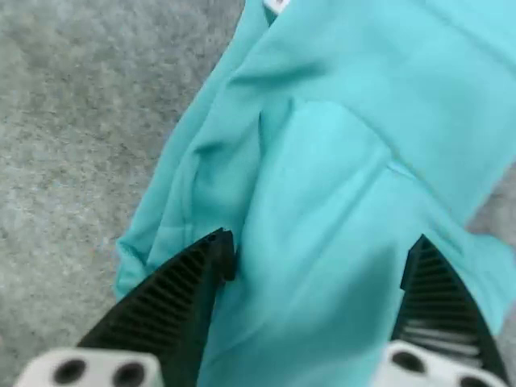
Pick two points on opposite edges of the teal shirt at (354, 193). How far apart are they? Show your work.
Real size ≈ 13.3 cm
Edges: (145, 193), (488, 193)
Size in pixels = 488 - 145 = 343 px
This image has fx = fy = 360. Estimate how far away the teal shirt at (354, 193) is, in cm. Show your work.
Depth = focal length * real size / size in pixels = 360 * 13.3 / 343 = 14.0 cm
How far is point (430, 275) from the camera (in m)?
0.102
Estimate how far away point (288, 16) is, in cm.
12.3
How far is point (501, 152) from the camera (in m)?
0.138
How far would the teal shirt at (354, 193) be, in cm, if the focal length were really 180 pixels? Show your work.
Depth = focal length * real size / size in pixels = 180 * 13.3 / 343 = 7.0 cm
